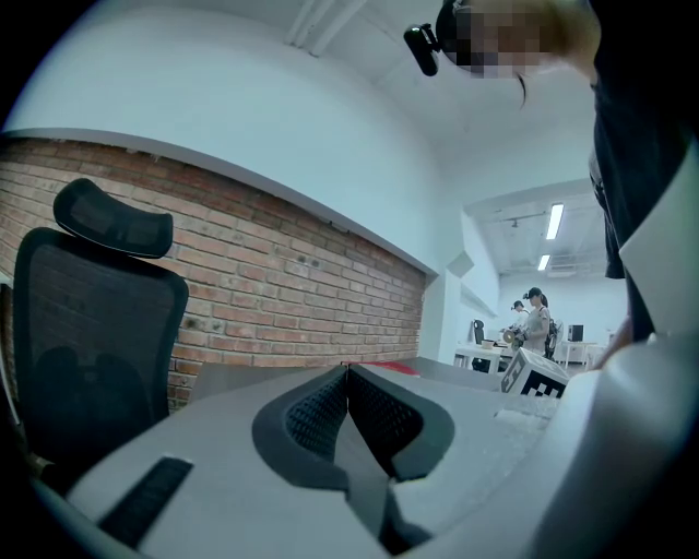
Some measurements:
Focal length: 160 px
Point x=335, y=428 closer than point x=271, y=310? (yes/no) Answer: Yes
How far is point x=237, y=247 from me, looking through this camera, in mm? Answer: 585 millimetres
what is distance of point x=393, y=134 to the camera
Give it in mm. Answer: 1094 millimetres
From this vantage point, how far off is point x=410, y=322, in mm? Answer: 1261 millimetres
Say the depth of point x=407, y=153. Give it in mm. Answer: 1191 millimetres
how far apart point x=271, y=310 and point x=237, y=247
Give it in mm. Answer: 297 millimetres
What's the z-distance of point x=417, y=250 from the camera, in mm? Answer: 1126 millimetres
